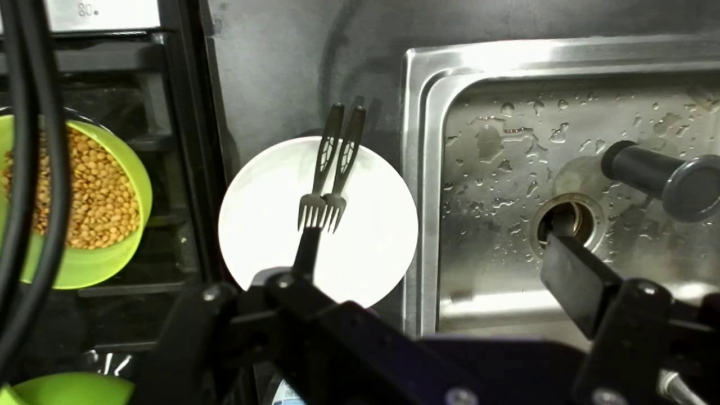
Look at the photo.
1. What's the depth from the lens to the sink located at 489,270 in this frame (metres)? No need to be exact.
About 0.62m.
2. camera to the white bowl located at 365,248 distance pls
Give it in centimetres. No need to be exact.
Close to 41cm.
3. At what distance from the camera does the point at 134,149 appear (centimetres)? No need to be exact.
Approximately 30cm.
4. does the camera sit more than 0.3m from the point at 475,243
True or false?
True.
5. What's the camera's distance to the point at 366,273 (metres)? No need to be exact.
0.40m or so.
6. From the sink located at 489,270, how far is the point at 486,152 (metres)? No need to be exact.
Best guess: 0.18m.
